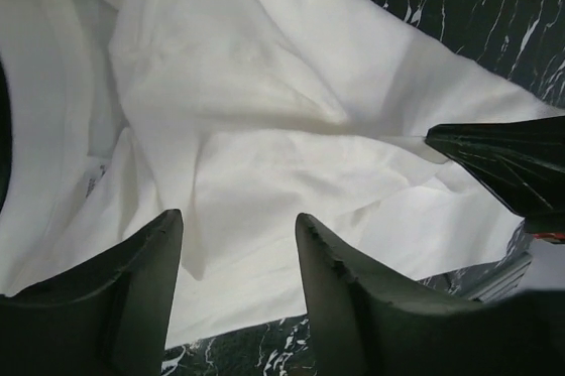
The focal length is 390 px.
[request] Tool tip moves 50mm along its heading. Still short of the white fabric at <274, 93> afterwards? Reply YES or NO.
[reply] YES.
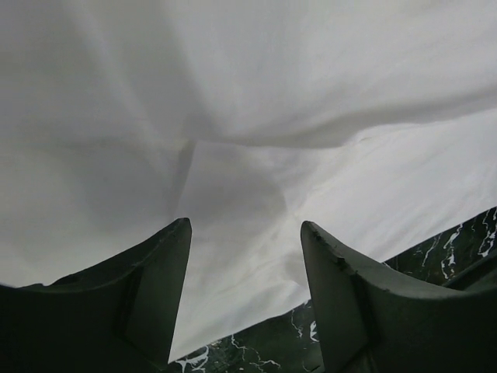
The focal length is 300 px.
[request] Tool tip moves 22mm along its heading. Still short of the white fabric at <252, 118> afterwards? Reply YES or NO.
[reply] YES.
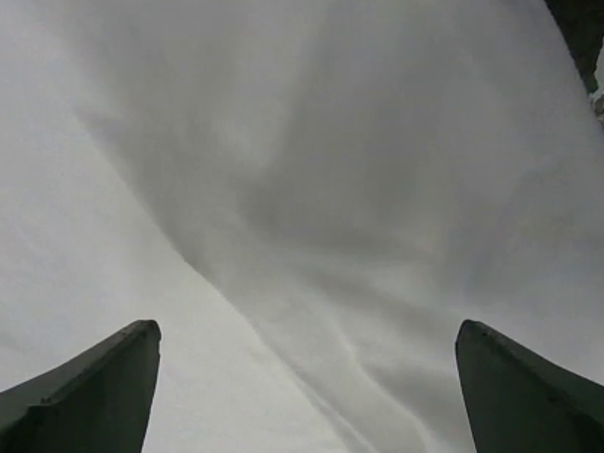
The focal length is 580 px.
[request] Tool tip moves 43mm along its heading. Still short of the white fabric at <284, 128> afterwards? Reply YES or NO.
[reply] NO.
